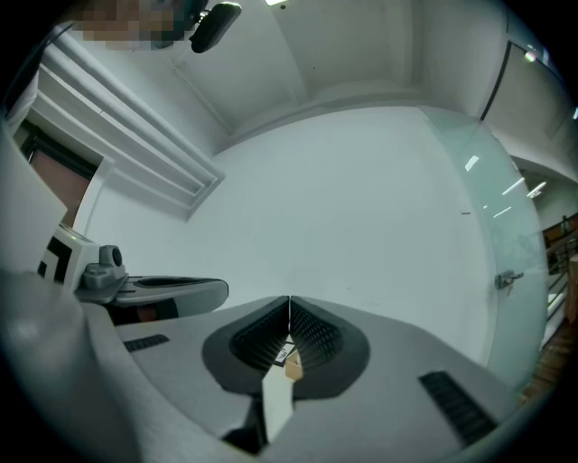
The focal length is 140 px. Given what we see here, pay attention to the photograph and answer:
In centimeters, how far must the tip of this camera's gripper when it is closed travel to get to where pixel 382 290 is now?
61.7

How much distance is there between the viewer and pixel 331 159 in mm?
800

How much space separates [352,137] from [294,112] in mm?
973

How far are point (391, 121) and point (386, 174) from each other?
0.56 m

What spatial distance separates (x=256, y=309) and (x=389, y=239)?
68.7 cm

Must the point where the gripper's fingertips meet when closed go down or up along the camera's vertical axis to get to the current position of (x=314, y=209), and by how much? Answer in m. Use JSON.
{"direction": "up", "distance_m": 0.168}

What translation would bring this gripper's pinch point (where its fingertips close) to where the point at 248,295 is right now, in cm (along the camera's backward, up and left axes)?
(-62.0, -32.3, 23.3)

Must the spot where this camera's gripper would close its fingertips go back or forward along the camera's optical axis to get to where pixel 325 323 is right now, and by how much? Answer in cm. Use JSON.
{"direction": "back", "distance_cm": 4.7}

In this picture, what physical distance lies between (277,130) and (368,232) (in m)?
1.18

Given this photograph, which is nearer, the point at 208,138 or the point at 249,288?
the point at 249,288

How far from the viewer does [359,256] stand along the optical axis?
1.936 ft

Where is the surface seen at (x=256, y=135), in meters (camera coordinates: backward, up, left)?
(-1.277, 1.025, 0.370)

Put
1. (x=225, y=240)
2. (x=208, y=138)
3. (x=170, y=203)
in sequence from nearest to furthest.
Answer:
(x=225, y=240) → (x=170, y=203) → (x=208, y=138)

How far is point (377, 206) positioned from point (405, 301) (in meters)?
0.47

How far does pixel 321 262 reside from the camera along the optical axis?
0.65 m

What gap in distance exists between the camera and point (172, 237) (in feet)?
3.88

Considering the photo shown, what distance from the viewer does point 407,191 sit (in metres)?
0.58

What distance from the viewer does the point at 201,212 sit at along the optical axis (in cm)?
113.4

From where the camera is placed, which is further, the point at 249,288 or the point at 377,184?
the point at 249,288

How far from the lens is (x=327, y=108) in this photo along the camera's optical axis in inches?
45.97

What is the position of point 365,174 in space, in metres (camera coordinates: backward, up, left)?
(-0.692, 0.321, -0.429)

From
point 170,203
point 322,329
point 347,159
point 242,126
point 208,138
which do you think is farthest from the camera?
point 242,126

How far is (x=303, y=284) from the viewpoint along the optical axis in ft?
2.11

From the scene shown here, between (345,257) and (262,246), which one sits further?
(262,246)

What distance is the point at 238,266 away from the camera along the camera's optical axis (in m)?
0.81

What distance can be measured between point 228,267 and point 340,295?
69.2cm

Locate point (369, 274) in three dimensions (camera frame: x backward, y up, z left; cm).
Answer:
(-55.0, -20.0, -35.9)
